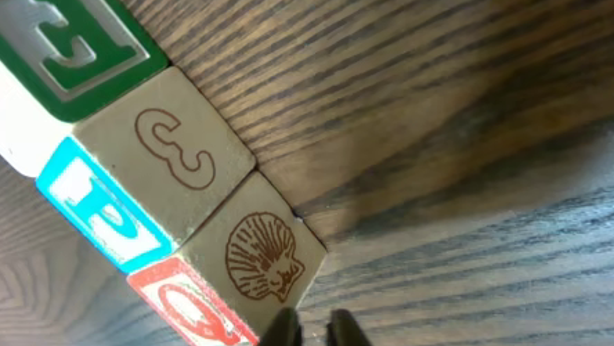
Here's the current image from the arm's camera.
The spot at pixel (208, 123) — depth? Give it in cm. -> 10.3
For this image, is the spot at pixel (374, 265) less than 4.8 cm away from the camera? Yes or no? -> No.
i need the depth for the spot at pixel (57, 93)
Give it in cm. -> 8.3
